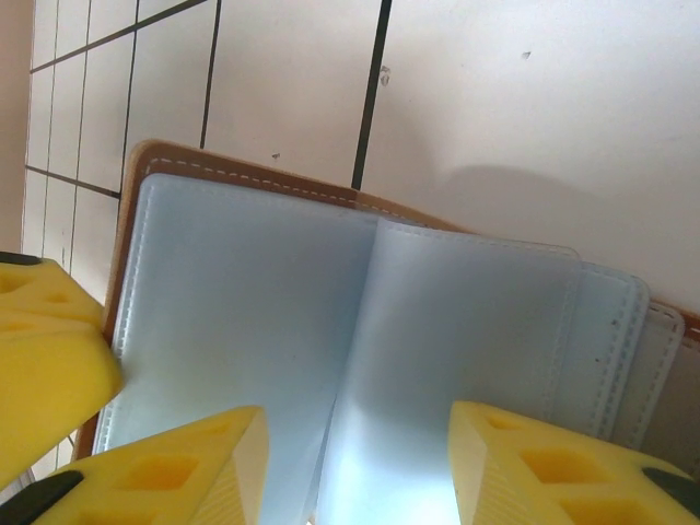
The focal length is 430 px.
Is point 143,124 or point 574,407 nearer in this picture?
point 574,407

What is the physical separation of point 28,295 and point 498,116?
0.363 feet

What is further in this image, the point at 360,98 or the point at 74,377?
the point at 360,98

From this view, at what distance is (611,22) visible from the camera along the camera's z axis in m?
0.082

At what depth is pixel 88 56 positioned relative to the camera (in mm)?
317

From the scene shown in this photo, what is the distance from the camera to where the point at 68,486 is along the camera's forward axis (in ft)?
0.199

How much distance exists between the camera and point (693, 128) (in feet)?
0.241

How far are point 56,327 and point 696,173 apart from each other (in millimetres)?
117

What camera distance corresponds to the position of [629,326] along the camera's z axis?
0.075 metres

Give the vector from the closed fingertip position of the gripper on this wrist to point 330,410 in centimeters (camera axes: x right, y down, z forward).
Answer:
(-0.7, 0.2, 1.7)

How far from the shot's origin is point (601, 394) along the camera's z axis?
7.8 centimetres

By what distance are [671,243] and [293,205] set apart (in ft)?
0.233

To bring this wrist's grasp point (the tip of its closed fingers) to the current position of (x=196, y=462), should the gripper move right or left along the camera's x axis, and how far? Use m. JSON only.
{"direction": "left", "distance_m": 0.027}

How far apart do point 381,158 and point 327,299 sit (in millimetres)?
46

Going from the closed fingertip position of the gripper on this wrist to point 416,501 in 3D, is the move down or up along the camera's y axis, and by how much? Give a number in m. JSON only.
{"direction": "down", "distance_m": 0.018}

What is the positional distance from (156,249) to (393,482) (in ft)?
0.236

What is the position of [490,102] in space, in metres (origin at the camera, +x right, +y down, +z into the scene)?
(0.032, -0.038, 0.099)

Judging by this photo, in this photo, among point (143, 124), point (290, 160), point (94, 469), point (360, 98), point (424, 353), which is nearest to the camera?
point (94, 469)

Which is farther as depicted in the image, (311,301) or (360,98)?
(360,98)

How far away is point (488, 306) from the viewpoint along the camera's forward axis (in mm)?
84

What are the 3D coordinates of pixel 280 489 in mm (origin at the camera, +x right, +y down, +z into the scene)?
(-18, 58, 111)

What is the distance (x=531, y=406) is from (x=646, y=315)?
0.026m

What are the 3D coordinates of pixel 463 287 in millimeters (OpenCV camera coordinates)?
(23, 4, 86)

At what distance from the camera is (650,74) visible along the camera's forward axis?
0.078 m

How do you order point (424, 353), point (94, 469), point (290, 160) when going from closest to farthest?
point (94, 469) → point (424, 353) → point (290, 160)

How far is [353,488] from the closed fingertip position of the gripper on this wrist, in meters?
0.021

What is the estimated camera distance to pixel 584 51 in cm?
8.5
